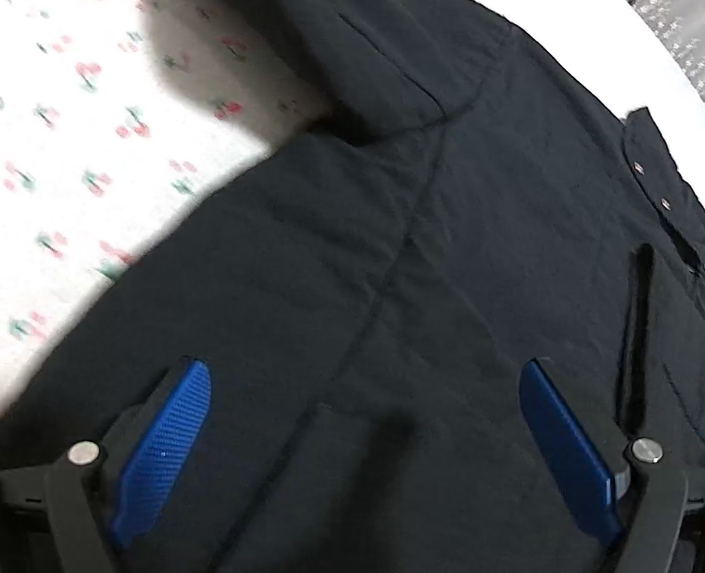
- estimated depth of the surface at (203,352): 12.8 cm
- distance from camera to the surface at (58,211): 12.7 cm
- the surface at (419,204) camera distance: 17.7 cm
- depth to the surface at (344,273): 15.6 cm
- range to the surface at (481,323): 17.8 cm
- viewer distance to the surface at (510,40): 27.0 cm
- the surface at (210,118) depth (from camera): 16.5 cm
